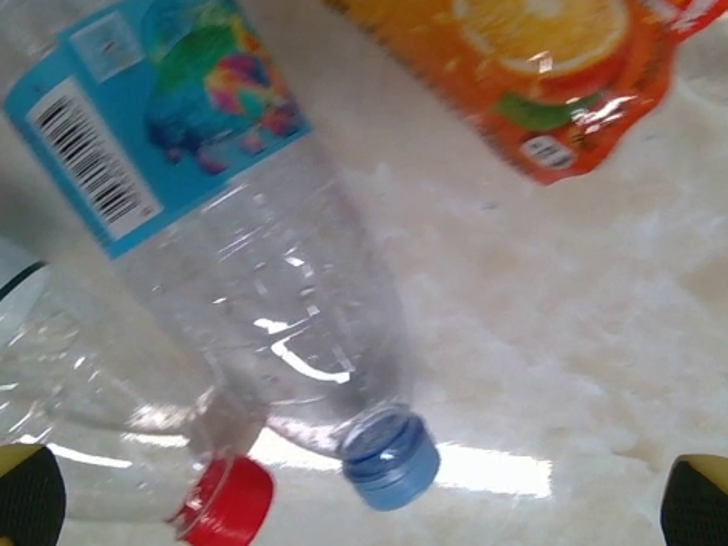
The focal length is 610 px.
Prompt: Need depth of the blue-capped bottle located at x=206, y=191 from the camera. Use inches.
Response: ~5.8 inches.

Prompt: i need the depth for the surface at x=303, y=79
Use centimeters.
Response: ~21.2 centimeters.

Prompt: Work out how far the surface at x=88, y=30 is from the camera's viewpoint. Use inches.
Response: ~5.3 inches.

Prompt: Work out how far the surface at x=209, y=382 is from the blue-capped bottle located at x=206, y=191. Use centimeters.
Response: ~10.0 centimeters.

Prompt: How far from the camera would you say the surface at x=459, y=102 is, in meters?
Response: ~0.188 meters.

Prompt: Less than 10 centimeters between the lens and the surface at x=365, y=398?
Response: No.

